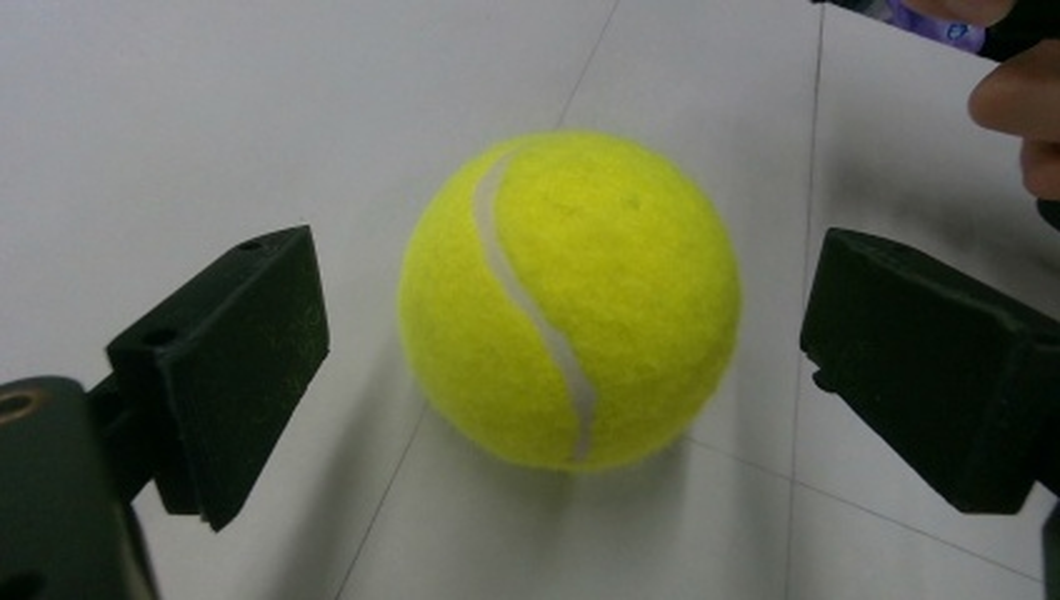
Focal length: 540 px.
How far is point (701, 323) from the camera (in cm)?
8.7
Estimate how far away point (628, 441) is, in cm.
8.9
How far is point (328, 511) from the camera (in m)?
0.11
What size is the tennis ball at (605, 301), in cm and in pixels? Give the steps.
True size ~ 5.9 cm
Edges: (398, 301), (738, 301)
Size in the image = 738 - 398 = 340 px
